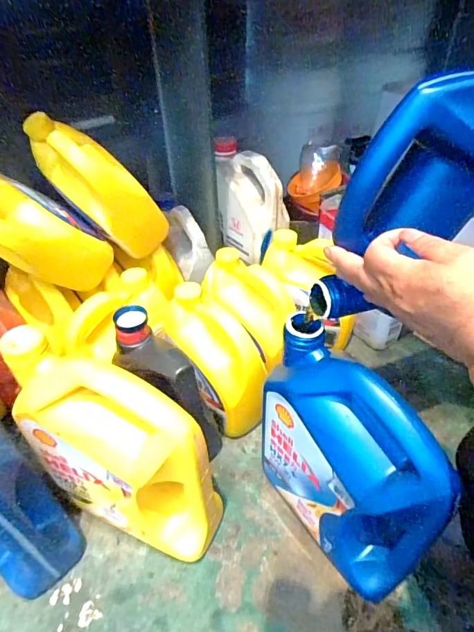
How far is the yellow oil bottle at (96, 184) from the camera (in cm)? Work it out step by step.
Edges: (24, 119), (162, 243)
True size ≈ 28.5 cm
Apparent size = √((162 − 24)² + (243 − 119)²) = 186 px
Focal length ≈ 410 px
Distance from the camera = focal length × true size ÷ apparent size = 410 × 28.5 ÷ 186 = 62.8 cm
